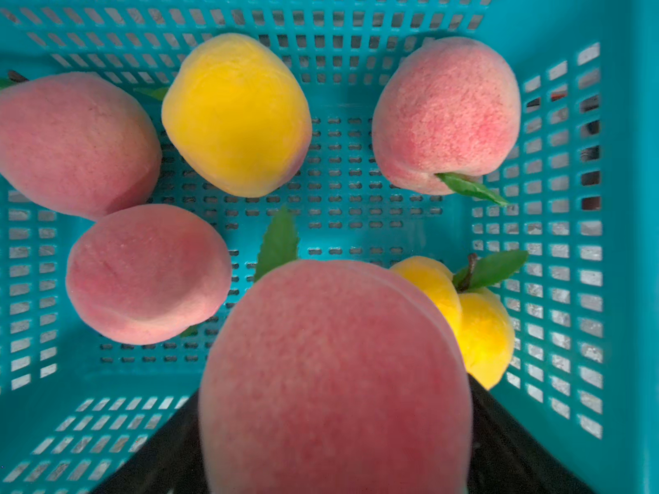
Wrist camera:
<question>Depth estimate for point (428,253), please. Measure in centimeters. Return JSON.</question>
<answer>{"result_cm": 20.4}</answer>
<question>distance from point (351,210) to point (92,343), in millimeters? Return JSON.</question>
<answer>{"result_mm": 208}</answer>
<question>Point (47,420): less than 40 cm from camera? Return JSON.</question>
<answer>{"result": true}</answer>
